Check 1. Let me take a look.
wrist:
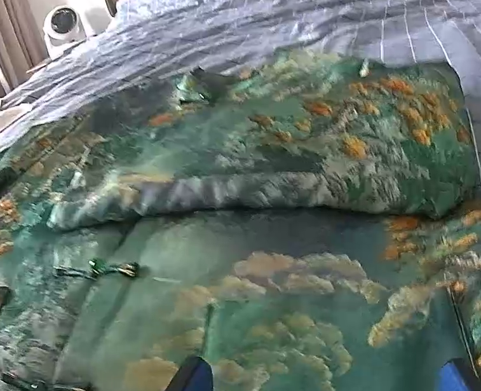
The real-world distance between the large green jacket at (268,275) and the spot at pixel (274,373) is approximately 7 centimeters.
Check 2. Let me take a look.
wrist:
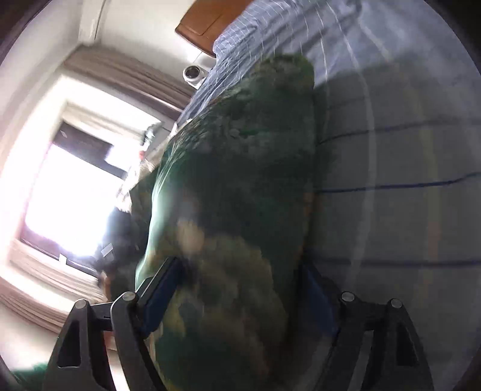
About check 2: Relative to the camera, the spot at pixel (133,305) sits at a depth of 6 centimeters.
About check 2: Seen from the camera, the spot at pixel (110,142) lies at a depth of 195 centimeters.
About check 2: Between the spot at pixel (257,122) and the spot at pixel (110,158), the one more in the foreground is the spot at pixel (257,122).
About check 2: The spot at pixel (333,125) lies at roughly 13 centimeters from the camera.
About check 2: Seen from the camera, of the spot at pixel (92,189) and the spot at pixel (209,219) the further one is the spot at pixel (92,189).
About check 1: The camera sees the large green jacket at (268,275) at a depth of 22 centimeters.
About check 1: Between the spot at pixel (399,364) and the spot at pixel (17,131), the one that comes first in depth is the spot at pixel (399,364).
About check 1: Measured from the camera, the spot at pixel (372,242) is 23 centimeters away.
